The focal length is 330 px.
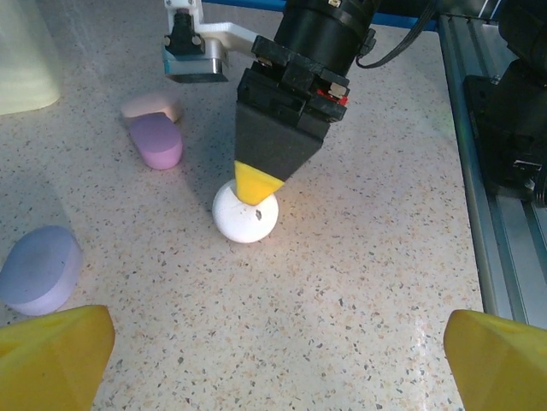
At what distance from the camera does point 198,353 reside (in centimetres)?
20.6

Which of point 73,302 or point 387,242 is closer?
point 73,302

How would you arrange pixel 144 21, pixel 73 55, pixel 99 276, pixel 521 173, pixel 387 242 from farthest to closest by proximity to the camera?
pixel 144 21 > pixel 73 55 > pixel 521 173 > pixel 387 242 > pixel 99 276

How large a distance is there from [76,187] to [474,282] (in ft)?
1.092

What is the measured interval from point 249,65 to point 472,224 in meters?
0.321

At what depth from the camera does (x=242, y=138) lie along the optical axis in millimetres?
207

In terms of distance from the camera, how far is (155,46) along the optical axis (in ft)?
1.510

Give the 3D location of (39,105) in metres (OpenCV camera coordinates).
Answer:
(-0.256, -0.108, 0.360)

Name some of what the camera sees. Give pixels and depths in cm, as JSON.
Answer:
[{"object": "purple case", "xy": [155, 142], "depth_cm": 29.3}, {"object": "lilac case", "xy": [38, 269], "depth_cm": 21.0}, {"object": "pink case", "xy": [149, 105], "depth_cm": 32.8}]

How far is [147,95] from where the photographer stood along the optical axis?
0.340 metres

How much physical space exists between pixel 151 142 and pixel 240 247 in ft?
0.412

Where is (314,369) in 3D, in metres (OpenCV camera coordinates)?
(0.025, 0.100, 0.202)

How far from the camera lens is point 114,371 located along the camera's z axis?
198 mm

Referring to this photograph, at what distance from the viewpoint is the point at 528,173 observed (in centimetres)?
30.2

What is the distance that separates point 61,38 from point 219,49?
1.288 feet

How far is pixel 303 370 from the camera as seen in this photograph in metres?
0.201

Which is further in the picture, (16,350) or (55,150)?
(55,150)

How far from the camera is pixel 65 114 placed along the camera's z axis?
0.357 metres
